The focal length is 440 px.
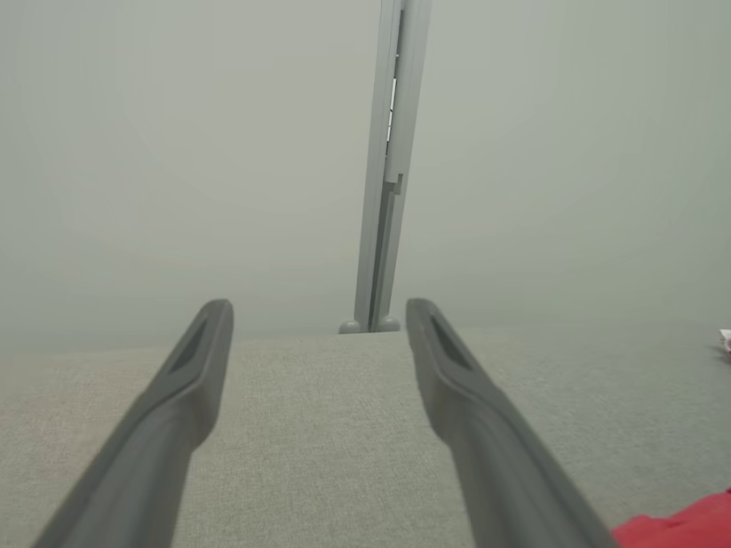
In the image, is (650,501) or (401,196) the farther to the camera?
(401,196)

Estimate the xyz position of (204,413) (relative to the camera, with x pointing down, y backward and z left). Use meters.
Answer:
(0.025, -0.076, 0.029)

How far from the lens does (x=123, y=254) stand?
2.064 feet

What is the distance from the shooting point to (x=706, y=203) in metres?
0.901

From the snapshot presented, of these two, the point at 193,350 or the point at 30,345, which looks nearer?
the point at 193,350

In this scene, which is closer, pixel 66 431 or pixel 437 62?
pixel 66 431

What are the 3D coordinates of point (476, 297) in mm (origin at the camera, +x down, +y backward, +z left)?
(45, -845, -210)

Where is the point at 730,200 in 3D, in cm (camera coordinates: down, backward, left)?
(-14.9, -91.3, -73.8)

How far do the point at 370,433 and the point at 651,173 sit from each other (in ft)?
2.663

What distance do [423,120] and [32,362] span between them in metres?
0.612

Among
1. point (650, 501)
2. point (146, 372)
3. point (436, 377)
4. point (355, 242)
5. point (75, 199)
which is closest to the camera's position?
point (436, 377)

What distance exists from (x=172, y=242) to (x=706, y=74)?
96.5cm

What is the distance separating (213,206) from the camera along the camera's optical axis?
25.36 inches

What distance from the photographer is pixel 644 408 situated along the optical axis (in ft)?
1.210

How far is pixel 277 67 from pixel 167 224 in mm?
281

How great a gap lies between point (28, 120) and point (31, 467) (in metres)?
0.498

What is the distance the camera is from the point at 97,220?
1.977 feet

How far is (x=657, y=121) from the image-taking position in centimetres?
80.6

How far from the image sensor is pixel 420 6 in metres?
0.632

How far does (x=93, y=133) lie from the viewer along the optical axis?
563mm

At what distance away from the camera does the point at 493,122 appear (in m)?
0.730

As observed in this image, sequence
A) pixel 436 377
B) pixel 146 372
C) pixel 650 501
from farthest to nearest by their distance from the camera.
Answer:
pixel 146 372, pixel 650 501, pixel 436 377

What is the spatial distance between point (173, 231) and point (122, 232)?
75mm
